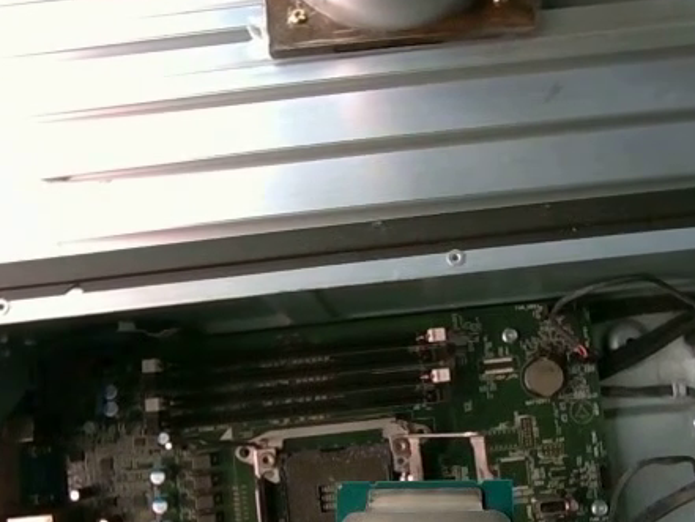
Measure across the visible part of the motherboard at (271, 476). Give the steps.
Physical size ≈ 29.8 cm
Opposite edges: (27, 502), (603, 443)
Size in the image = √((603 - 27)² + (502 - 443)²) = 579 px
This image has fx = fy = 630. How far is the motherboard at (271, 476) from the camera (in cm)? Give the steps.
Depth = focal length × physical size / size in the image = 630 × 29.8 / 579 = 32.4 cm
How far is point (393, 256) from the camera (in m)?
0.19
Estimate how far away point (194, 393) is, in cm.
33.1
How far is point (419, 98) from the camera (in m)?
0.35
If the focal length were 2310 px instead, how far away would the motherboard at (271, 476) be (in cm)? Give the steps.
Depth = focal length × physical size / size in the image = 2310 × 29.8 / 579 = 118.9 cm
